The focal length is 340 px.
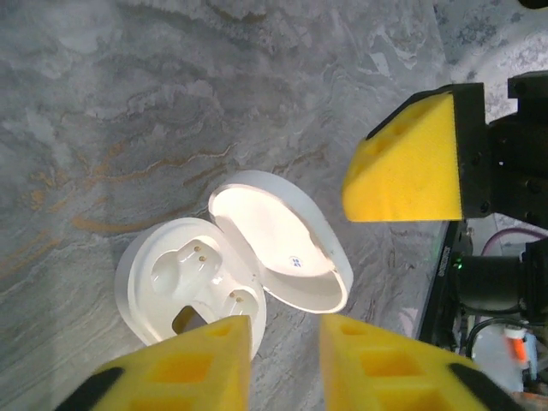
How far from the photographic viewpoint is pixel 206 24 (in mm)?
139

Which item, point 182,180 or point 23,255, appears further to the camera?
point 182,180

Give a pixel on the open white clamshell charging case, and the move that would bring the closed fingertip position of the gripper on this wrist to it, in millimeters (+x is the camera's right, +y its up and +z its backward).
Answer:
[183,257], offset (-31, 19, -13)

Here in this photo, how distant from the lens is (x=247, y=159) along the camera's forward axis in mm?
151

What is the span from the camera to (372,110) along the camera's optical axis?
0.257 metres

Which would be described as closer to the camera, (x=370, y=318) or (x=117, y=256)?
(x=117, y=256)

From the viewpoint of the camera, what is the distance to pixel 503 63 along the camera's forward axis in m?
0.485

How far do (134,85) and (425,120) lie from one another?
0.110 metres

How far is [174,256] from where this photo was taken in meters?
0.104

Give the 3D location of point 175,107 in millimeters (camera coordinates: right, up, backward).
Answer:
(-38, 37, -124)

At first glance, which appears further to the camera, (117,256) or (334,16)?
(334,16)

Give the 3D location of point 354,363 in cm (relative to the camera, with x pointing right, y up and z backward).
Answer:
(1.4, -3.0, -6.3)

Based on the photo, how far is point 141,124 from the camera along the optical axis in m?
0.114

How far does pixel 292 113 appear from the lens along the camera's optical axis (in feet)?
0.587

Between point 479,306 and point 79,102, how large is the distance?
1.191ft

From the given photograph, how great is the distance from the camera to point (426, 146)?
13.7cm

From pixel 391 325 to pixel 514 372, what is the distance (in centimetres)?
62.4
